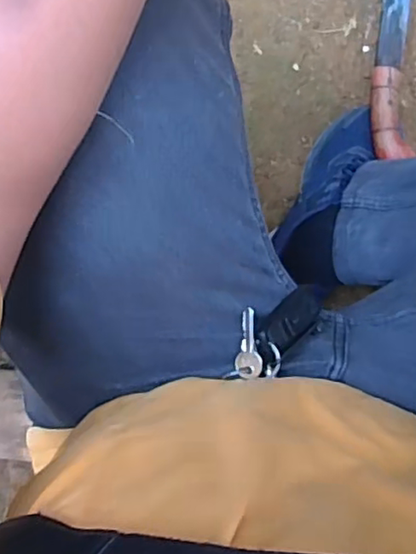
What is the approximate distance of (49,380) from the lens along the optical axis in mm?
448

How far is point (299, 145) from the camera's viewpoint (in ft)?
2.52

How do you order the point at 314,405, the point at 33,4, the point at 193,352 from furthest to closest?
the point at 193,352
the point at 314,405
the point at 33,4

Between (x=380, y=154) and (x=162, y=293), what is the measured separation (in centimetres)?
40.7

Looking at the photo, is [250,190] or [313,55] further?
[313,55]

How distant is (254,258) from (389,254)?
20.8 centimetres

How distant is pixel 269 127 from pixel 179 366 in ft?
1.38

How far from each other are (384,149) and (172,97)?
1.373 feet

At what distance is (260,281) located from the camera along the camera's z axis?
453 millimetres

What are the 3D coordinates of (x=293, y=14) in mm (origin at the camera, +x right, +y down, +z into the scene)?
(107, -329, 749)

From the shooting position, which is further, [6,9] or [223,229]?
[223,229]

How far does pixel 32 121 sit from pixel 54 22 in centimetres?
4.8

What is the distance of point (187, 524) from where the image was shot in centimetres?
25.0

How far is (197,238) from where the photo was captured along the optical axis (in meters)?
0.40

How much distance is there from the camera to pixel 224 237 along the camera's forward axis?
41.1 centimetres

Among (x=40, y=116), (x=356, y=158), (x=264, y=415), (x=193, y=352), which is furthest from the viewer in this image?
(x=356, y=158)

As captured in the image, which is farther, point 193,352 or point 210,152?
point 193,352

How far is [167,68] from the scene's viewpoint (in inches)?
13.48

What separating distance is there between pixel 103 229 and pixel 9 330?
0.11 meters

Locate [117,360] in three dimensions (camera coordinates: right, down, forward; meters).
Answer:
(-0.062, 0.057, 0.427)

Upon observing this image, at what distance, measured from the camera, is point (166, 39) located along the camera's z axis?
1.106 feet

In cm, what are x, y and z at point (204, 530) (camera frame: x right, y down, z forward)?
(-0.1, 9.9, 24.6)

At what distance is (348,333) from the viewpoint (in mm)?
493
